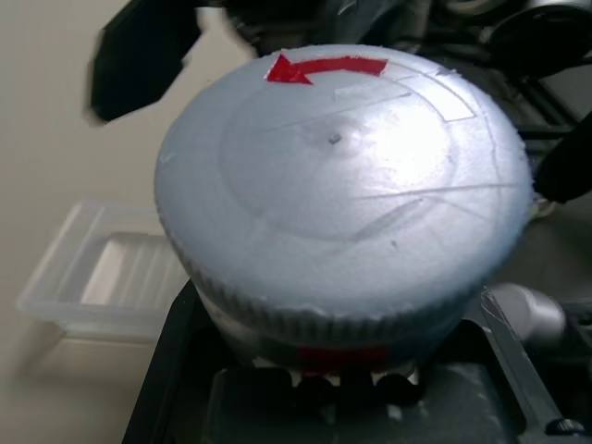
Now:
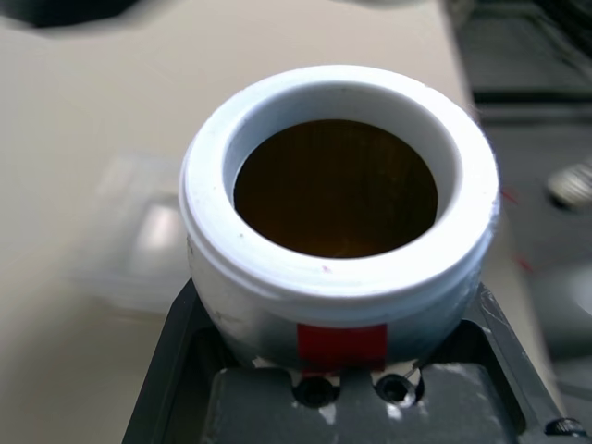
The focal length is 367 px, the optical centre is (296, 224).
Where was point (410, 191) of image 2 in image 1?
moved
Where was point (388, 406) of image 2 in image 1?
on the gripper
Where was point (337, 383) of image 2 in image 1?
on the gripper
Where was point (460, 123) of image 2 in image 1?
moved
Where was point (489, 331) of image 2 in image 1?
on the gripper
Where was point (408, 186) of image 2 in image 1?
moved
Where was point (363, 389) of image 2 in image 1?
on the gripper
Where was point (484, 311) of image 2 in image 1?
on the gripper
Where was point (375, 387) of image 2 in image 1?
on the gripper
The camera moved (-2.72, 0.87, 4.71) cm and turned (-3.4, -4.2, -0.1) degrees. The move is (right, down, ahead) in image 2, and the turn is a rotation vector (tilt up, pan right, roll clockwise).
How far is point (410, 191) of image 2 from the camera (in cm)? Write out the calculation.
In image 1: it moved, so can't triangulate
Estimated depth ≈ 8.5 cm
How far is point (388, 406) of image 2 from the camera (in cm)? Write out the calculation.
In image 1: it moves with the camera, so can't triangulate
Estimated depth ≈ 5.6 cm
